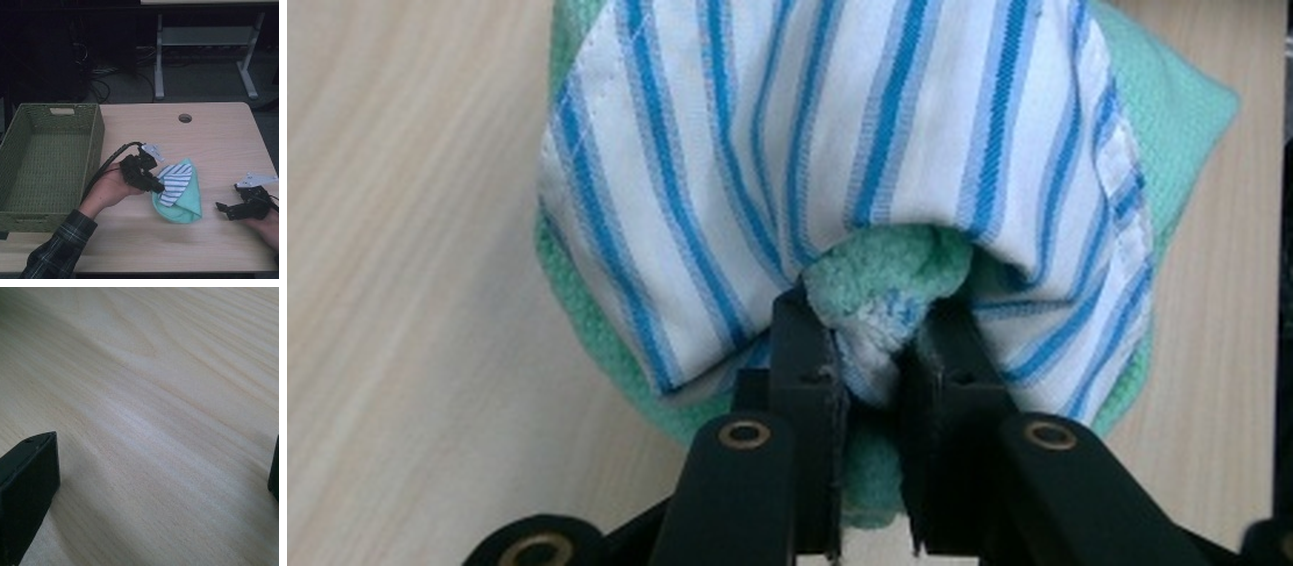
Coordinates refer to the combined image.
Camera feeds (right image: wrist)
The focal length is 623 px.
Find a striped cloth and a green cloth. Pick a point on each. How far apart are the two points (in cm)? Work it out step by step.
Striped cloth: at (828, 113), depth ~ 7.8 cm
Green cloth: at (870, 289), depth ~ 8.7 cm
Offset across the image ~ 2.3 cm
Depth offset = 8.7 - 7.8 = 0.9 cm
Total distance = sqrt(offset across the image**2 + depth offset**2) = sqrt(2.3**2 + 0.9**2) = 2.5 cm
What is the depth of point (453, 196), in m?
0.203
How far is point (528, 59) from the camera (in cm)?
22.2
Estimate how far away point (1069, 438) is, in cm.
7.1
